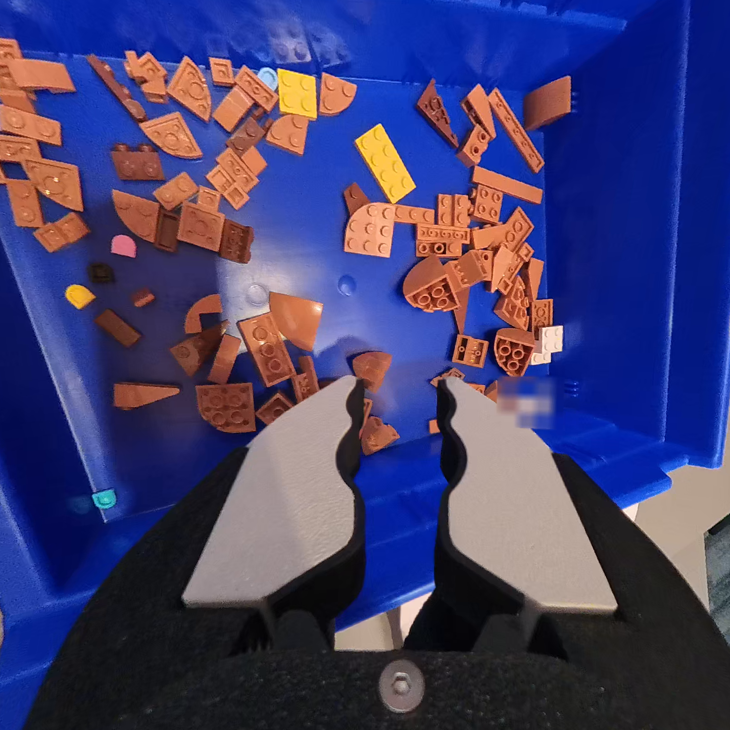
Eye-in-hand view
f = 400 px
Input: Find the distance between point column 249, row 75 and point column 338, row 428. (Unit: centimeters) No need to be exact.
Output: 17 centimetres
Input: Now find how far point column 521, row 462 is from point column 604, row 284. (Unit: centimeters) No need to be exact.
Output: 17 centimetres
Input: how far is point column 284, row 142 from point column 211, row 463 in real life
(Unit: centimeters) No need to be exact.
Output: 15 centimetres
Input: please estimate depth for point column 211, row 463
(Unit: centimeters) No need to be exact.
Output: 20 centimetres
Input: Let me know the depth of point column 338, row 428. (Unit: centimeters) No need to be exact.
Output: 10 centimetres
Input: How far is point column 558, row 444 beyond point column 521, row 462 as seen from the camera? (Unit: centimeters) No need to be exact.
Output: 12 centimetres
